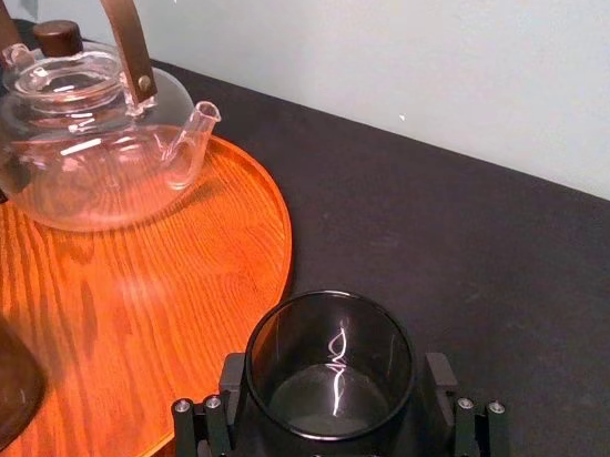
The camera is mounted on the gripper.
- Is the separation between pixel <48, 48> and the camera under 40 cm? Format: JSON
- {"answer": true}
- depth of pixel <202, 433>
In cm, please. Format: JSON
- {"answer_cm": 14.8}
- Which object lies further away from the lens, pixel <325, 345> or pixel <155, 241>? Format: JSON
- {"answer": "pixel <155, 241>"}
